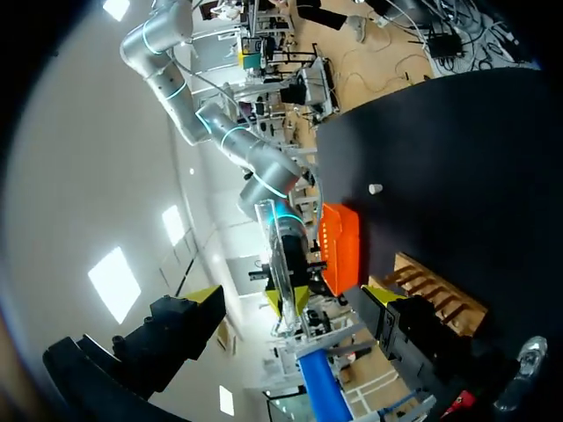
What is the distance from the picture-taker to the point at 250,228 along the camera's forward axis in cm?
557.9

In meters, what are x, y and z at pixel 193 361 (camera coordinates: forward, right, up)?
(1.971, -1.492, -2.189)

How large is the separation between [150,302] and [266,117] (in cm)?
438.8

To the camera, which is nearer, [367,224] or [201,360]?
[367,224]

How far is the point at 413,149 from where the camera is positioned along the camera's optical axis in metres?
0.261

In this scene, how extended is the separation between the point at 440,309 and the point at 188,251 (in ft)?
12.512

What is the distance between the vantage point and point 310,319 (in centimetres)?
228.5

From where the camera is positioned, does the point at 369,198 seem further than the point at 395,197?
Yes

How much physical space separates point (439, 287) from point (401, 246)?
13.7cm

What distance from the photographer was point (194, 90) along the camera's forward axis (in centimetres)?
401.9

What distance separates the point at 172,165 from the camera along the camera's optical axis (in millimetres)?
3093

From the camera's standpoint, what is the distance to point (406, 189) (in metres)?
0.306

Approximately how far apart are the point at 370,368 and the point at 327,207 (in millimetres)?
2938

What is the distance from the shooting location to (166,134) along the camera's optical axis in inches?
110.58

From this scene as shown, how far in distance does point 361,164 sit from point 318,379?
53.5cm

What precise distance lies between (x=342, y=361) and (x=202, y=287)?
3435 millimetres

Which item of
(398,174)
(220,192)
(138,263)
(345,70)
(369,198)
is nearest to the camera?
(398,174)

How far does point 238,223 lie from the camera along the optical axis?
5469 mm

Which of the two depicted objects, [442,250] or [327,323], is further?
[327,323]

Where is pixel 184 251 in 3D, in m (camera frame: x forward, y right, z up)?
(3.046, -1.978, -0.589)

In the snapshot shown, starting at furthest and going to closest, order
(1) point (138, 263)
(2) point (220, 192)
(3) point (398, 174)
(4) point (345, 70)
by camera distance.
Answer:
(2) point (220, 192) → (1) point (138, 263) → (4) point (345, 70) → (3) point (398, 174)

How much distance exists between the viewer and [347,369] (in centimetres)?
289.8

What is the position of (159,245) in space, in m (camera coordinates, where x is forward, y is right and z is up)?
(2.236, -1.919, -0.374)
